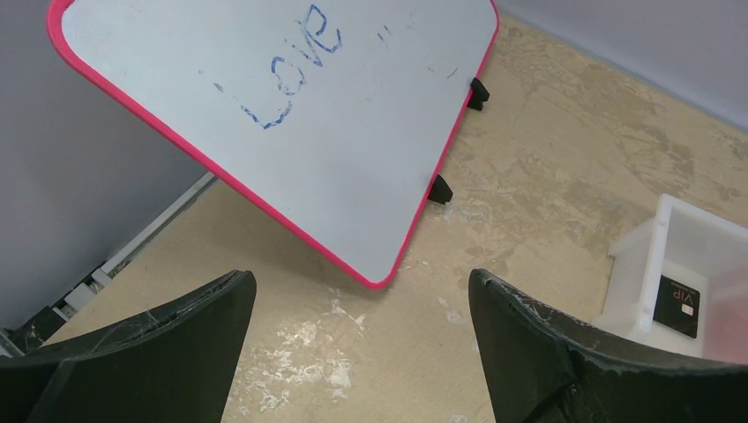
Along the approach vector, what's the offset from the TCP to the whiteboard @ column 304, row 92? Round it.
19 cm.
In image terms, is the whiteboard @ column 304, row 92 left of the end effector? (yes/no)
Yes.
